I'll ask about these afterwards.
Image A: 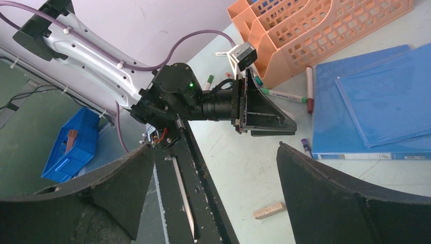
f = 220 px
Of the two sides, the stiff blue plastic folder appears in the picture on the right.
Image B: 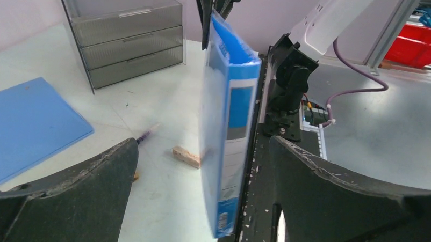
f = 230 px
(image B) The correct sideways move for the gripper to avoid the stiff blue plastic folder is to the right.
